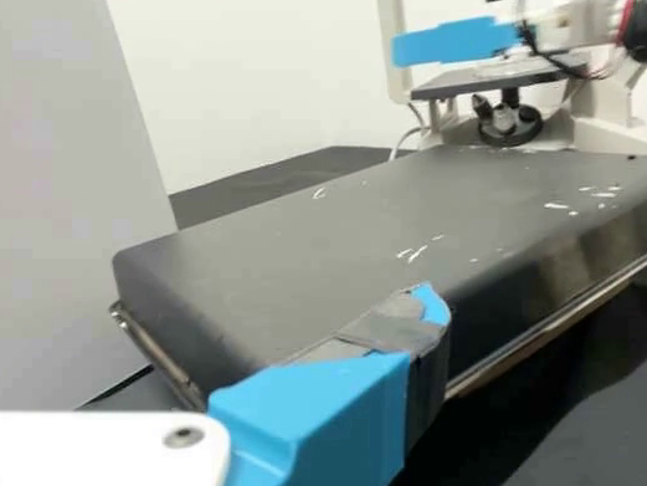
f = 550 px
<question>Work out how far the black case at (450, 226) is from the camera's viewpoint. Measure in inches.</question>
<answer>Roughly 14.0 inches.</answer>
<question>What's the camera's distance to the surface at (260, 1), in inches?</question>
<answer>I'd estimate 46.3 inches.</answer>
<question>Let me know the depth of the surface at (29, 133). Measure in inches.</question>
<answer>16.4 inches.</answer>
